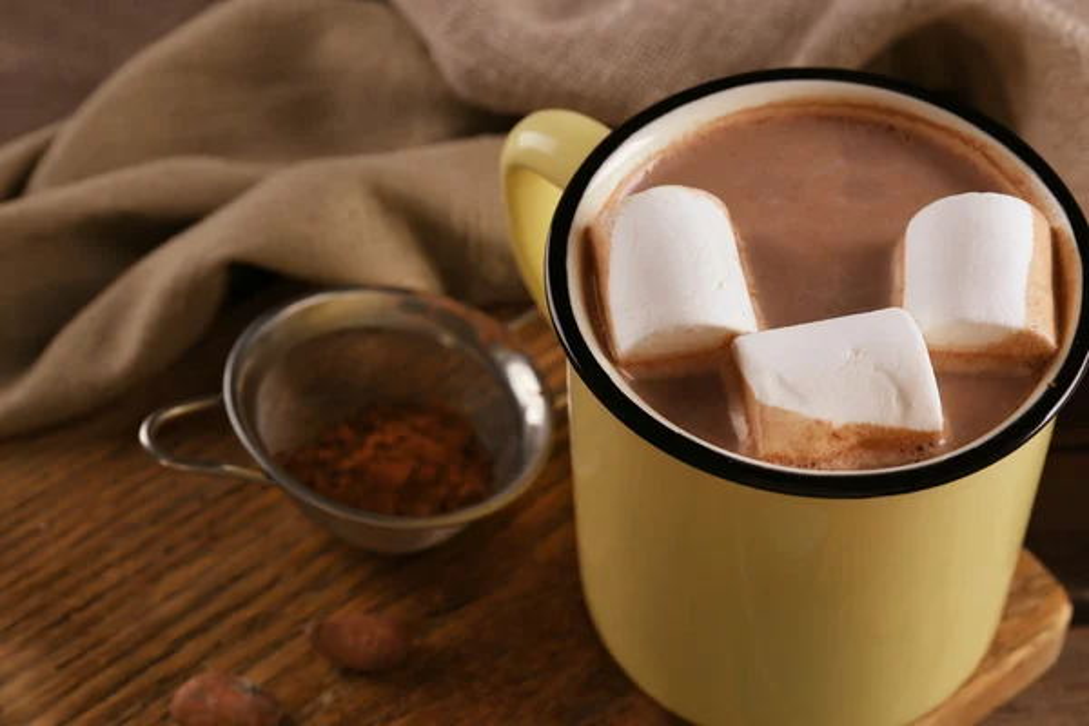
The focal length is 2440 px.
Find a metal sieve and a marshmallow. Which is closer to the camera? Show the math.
Metal sieve: pixel (362, 372), depth ≈ 52.4 cm
Marshmallow: pixel (841, 392), depth ≈ 39.0 cm
Comparison: 39.0 < 52.4
Closer to the camera: marshmallow
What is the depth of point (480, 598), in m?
0.486
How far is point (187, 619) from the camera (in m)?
0.484
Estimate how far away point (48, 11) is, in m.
0.617
